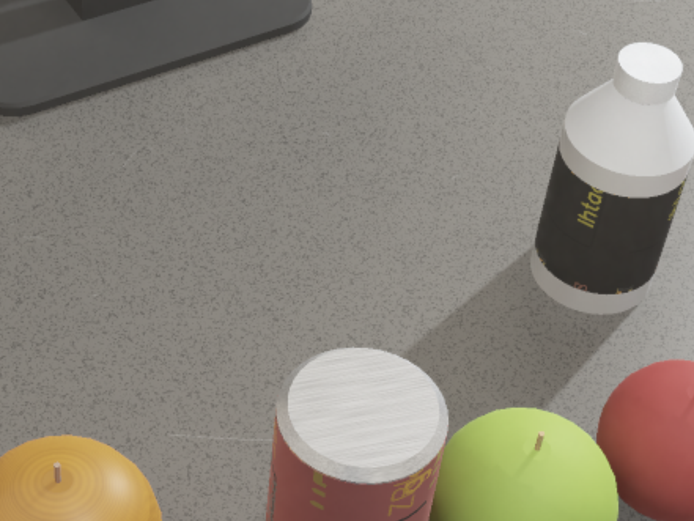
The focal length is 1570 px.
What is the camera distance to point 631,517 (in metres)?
0.722

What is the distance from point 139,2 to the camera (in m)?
0.942

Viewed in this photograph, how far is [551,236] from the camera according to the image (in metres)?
0.796

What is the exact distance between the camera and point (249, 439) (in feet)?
2.407

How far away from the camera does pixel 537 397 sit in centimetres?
76.8

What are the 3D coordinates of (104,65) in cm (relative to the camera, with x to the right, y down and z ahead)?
(-13.9, -11.2, 90.0)

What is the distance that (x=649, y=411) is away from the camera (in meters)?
0.685

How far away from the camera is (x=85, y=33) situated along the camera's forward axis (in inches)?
36.17

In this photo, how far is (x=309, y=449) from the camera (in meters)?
0.580

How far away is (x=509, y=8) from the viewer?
3.248 ft
